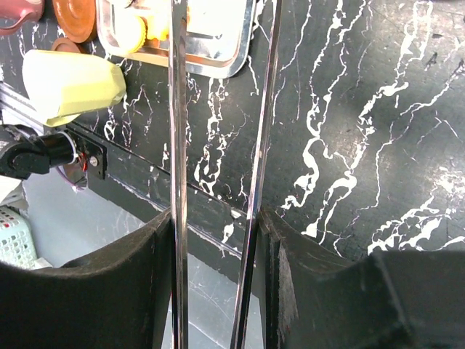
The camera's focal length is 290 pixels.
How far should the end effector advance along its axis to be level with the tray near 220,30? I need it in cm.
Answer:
~26.1 cm
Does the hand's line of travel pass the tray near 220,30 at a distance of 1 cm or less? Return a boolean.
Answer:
false
